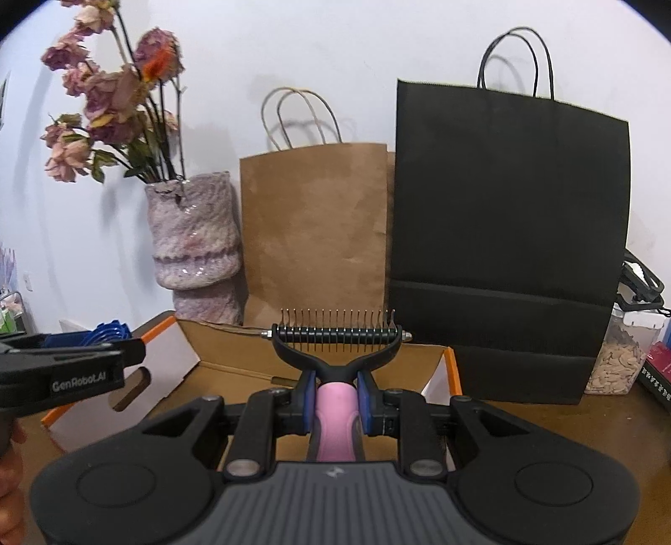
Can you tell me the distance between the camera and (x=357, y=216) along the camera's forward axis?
336mm

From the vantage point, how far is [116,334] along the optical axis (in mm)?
188

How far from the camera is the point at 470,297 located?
0.284 meters

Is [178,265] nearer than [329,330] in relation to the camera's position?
No

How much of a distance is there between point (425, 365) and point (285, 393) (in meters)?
0.227

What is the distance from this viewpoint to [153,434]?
0.066m

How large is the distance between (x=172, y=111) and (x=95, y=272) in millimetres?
498

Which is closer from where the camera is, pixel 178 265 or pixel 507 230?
pixel 507 230

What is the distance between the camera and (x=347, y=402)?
0.351ft

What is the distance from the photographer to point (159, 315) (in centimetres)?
52.1

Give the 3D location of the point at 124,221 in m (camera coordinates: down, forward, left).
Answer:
(-0.175, 0.538, 0.457)

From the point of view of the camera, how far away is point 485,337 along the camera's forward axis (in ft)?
0.957

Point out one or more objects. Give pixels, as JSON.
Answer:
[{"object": "pink-handled pet rake comb", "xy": [338, 364]}]

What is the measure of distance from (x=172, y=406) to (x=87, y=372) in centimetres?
22.4

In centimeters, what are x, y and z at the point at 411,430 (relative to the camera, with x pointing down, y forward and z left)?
(3.2, 7.2, -1.9)

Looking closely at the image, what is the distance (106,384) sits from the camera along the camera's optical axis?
0.388 feet

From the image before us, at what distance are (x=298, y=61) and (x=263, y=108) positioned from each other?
3.37 inches

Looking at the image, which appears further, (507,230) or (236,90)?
(236,90)
